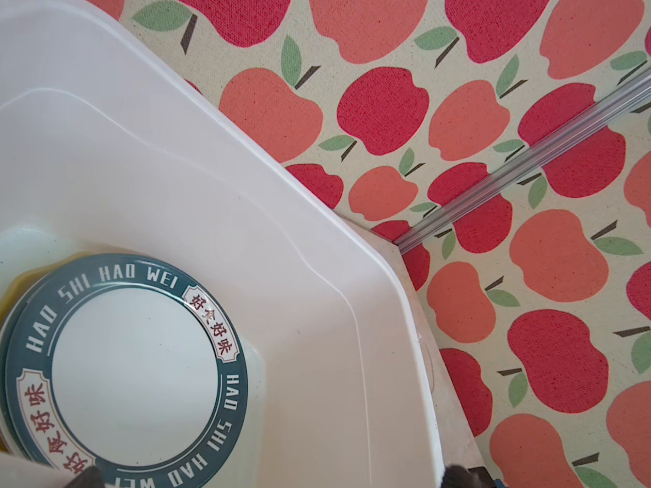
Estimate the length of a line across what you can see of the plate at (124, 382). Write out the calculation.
Real size ≈ 17.7 cm
Opposite edges: (11, 335), (246, 406)
Size in pixels = √((246 - 11)² + (406 - 335)²) = 245 px
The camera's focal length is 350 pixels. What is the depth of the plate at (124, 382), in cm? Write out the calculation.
Distance = focal length × real size / size in pixels = 350 × 17.7 / 245 = 25.3 cm
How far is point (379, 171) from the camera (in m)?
0.724
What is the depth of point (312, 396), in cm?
32.9
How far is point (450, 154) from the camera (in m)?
0.725
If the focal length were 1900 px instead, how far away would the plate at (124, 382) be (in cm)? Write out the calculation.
Distance = focal length × real size / size in pixels = 1900 × 17.7 / 245 = 137.3 cm
